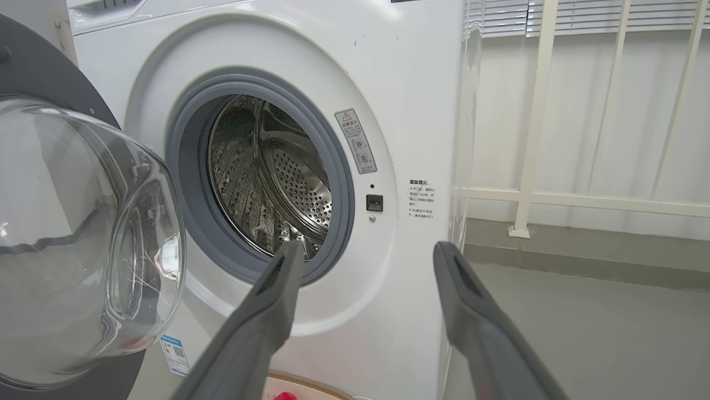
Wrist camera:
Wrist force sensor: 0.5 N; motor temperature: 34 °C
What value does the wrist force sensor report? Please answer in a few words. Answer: 0.5 N
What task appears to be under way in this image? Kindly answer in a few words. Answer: Possibly loading or unloading a washing machine.
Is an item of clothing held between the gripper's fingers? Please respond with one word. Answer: No
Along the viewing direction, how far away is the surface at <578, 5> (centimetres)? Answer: 107.5
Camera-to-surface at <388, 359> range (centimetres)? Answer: 48.3
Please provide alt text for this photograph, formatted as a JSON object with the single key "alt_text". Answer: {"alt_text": "A gripper's two grey fingers in front of a white front-loading appliance with its round door open, showing a perforated metal drum."}
